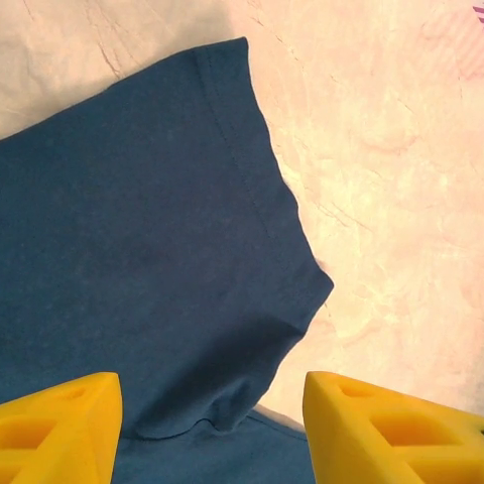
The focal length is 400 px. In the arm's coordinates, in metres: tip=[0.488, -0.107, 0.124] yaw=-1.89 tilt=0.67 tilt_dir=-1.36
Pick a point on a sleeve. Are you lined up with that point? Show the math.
Sleeve: pixel (123, 253)
Going straight down, the gripper lands at: (85, 300)
Error right in the image ≈ 0.019 m
Error up in the image ≈ 0.019 m
Image right, in the arm's axes = (cos(yaw), sin(yaw)) = (cos(-1.89), sin(-1.89)) = (-0.314, -0.949)
Image up, in the arm's axes = (-sin(yaw), cos(yaw)) = (0.949, -0.314)
Move = error right * image right + error up * image up = 0.019 * (-0.314, -0.949) + 0.019 * (0.949, -0.314) = (0.012, -0.024) m
Target = tip + move = (0.488, -0.107) + (0.012, -0.024) = (0.500, -0.131) m
Distance to move = sqrt(0.012^2 + (-0.024)^2) = 0.027 m
Lined up (within 0.02 m)? 0.027 >= 0.02, so no
